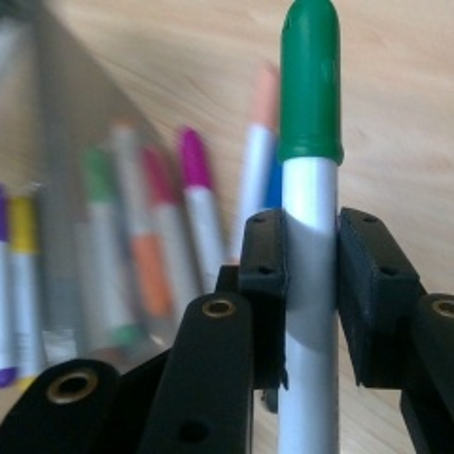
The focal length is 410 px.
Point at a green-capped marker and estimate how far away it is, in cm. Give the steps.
Position in the image: (311, 33)
Opposite edges: (280, 82), (339, 82)
Span in pixels = 339 - 280 = 59 px
Real span: about 1.5 cm
Depth = focal length * real span / span in pixels = 410 * 1.5 / 59 = 10.4 cm
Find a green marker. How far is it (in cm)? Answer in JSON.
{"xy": [311, 146], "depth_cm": 9.8}
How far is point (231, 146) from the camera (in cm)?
26.4
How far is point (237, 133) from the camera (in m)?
0.265
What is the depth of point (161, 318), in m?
0.230
